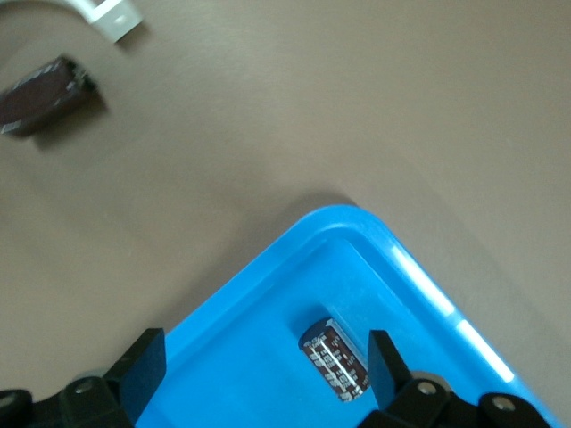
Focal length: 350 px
**Question:** How far do you reckon pixel (97,61) is from pixel (248,20), in cm? Leave out the unit.
**Answer:** 11.0

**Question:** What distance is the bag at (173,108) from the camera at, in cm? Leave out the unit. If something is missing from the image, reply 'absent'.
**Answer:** absent

**Question:** Where in the image can you see a small dark cylindrical electrolytic capacitor? If something is missing from the image, reply 'absent'.
**Answer:** (334,359)

